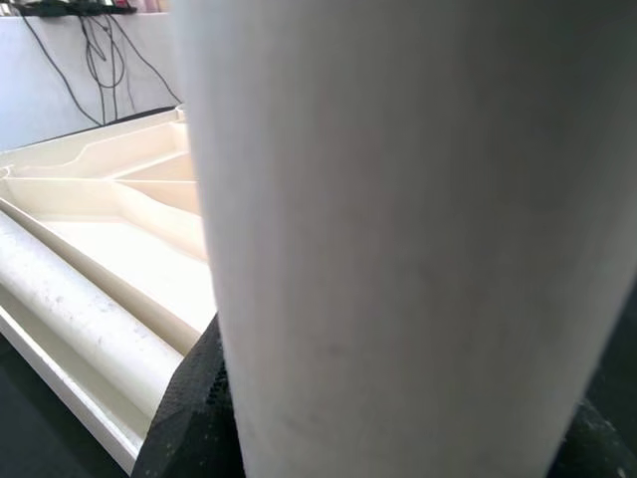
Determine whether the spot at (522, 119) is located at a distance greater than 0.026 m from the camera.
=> yes
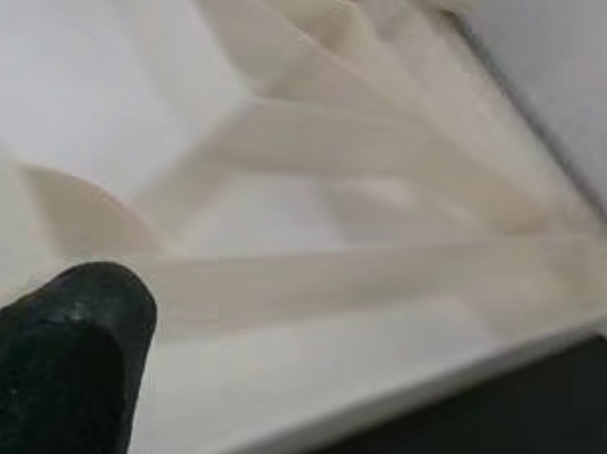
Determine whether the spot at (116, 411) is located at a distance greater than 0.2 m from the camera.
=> no
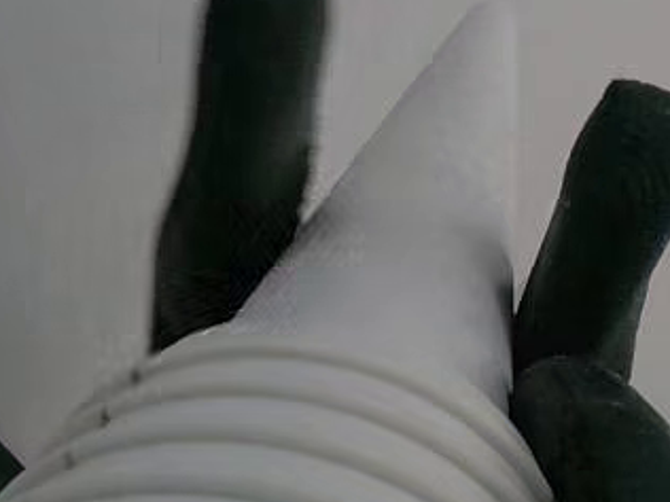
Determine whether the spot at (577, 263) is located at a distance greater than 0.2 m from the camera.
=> no
